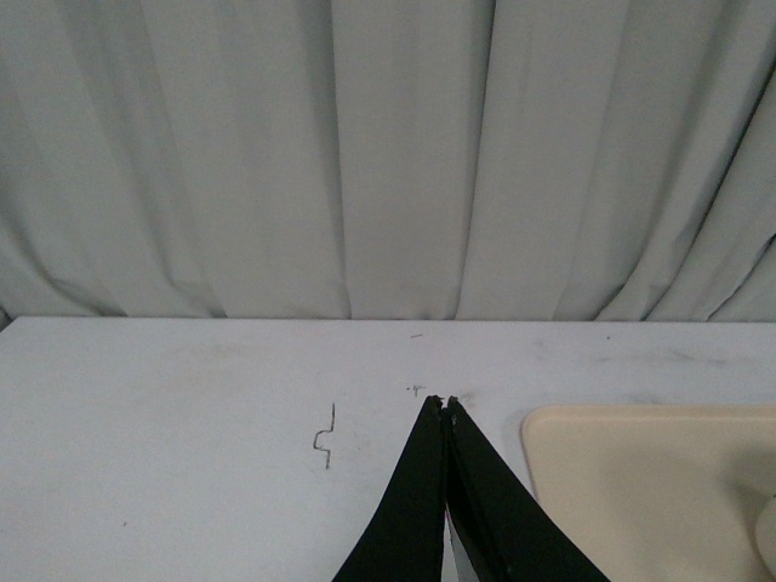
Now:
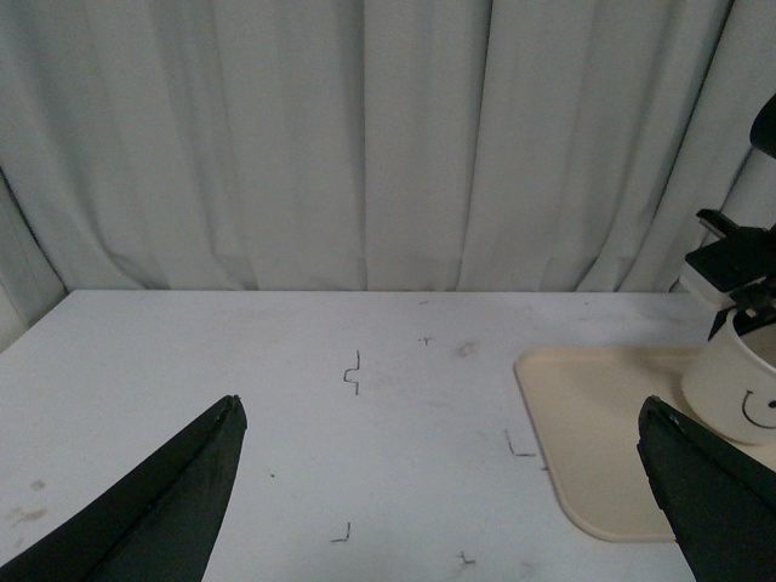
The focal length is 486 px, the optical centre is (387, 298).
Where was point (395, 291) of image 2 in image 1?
[384, 320]
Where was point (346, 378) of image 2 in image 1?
[316, 445]
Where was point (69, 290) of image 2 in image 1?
[12, 317]
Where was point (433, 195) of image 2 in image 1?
[425, 216]
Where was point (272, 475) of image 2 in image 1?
out of view
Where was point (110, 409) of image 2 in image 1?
[30, 486]
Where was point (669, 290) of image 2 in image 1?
[708, 319]
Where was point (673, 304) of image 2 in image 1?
[714, 339]
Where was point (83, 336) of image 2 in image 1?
[16, 380]
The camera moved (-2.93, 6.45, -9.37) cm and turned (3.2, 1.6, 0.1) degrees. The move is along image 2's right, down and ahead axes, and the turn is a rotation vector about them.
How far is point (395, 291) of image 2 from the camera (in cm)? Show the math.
Match in image 1: (384, 320)
Lens distortion: small
Without the rotation = (384, 320) rotated by (-3.2, -1.6, -0.1) degrees = (370, 347)
Shift in y = 347 - 291 = 56 px
Pixels from centre = 347 - 298 = 49 px
Depth = (focal length * move down - pixels from centre * move ahead) / shift = (486 * 6.45 - 49 * (-9.37)) / 56 = (3134.7 - (-459.13)) / 56 = 3593.83 / 56 = 64.2 cm
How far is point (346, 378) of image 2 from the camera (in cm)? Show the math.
Match in image 1: (316, 445)
Lens distortion: small
Without the rotation = (316, 445) rotated by (-3.2, -1.6, -0.1) degrees = (301, 476)
Shift in y = 476 - 378 = 98 px
Pixels from centre = 476 - 298 = 178 px
Depth = (focal length * move down - pixels from centre * move ahead) / shift = (486 * 6.45 - 178 * (-9.37)) / 98 = (3134.7 - (-1667.86)) / 98 = 4802.56 / 98 = 49.0 cm
